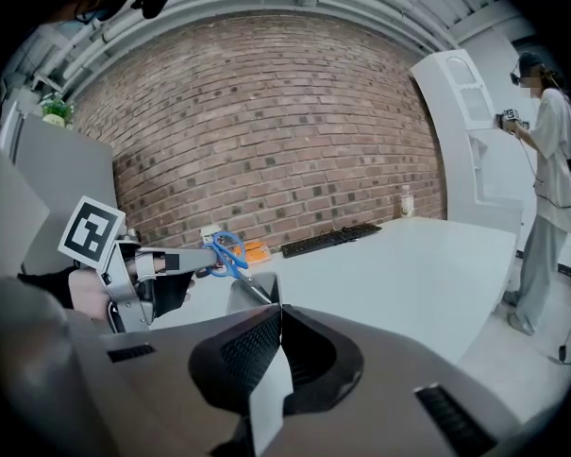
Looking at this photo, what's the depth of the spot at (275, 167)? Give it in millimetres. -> I'd estimate 599 millimetres.
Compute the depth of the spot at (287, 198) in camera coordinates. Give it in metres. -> It's 0.63 metres away.
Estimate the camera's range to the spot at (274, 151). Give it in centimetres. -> Maybe 59 centimetres.
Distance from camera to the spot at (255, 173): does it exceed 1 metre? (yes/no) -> no
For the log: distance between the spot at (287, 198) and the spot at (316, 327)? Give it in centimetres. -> Around 59 centimetres.
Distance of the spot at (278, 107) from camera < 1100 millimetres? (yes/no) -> yes
